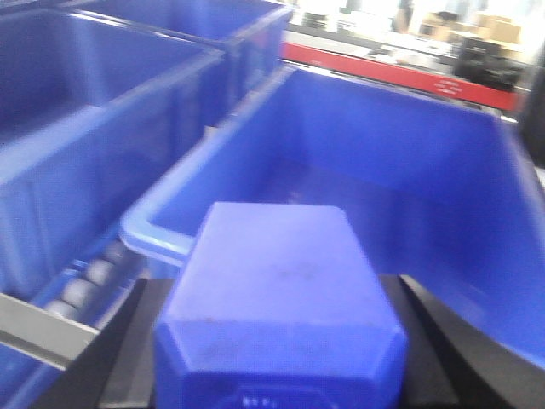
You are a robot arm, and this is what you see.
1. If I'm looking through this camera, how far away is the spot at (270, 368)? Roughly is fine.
around 6 cm
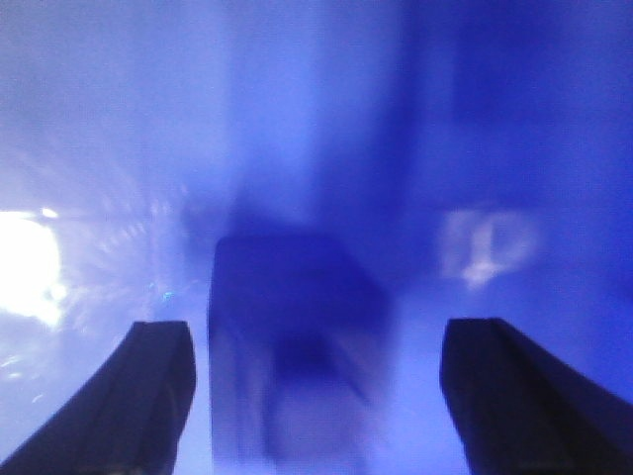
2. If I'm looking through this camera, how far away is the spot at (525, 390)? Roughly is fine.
around 8 cm
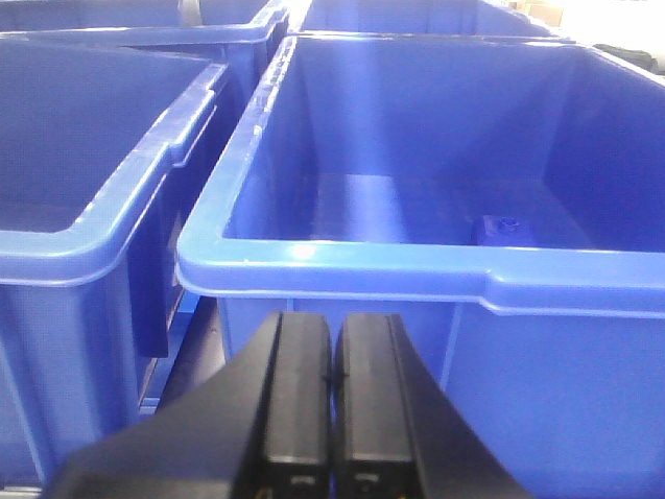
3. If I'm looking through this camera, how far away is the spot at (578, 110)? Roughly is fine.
around 57 cm
